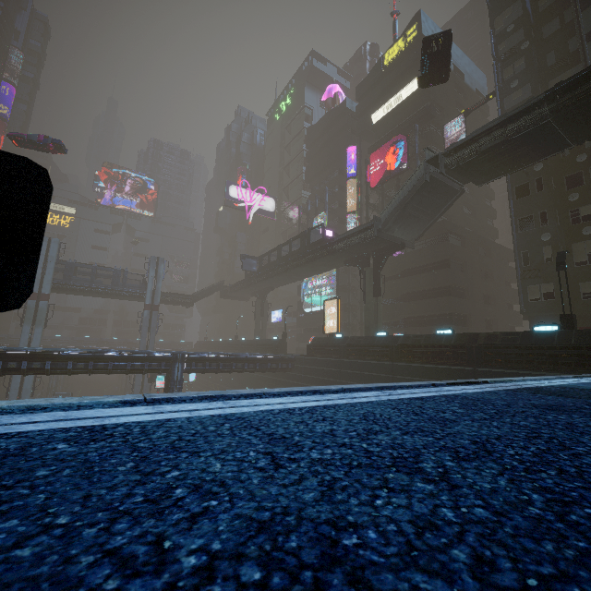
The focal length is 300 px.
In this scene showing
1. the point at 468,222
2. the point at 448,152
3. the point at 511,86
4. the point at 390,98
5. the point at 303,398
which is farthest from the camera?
the point at 390,98

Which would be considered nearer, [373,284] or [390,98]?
[373,284]

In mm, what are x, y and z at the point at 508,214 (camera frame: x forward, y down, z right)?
(65938, -18030, 47496)

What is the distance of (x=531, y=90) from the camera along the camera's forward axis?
2577cm

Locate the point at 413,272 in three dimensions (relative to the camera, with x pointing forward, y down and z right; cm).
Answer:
(3616, -277, 1441)

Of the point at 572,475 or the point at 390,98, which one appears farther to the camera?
the point at 390,98

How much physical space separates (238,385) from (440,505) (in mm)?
48786

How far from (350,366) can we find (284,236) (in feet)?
170

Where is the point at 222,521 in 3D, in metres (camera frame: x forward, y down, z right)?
(0.89, 0.68, -0.22)

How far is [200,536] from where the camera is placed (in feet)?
2.67

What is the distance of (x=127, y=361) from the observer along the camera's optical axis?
25.5m

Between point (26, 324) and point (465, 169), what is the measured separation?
53.1m

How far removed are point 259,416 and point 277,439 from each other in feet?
2.01

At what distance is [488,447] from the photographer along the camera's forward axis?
1695 mm

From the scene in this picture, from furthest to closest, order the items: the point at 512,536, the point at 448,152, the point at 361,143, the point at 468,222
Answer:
the point at 361,143 → the point at 468,222 → the point at 448,152 → the point at 512,536

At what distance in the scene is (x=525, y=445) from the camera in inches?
69.1

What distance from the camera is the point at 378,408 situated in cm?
277

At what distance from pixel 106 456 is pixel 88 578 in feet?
2.72

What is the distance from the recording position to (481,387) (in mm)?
4988

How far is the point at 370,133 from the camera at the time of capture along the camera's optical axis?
46.0 metres

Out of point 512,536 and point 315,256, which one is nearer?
point 512,536

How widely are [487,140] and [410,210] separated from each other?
7192 mm

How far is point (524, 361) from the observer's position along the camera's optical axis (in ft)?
52.4
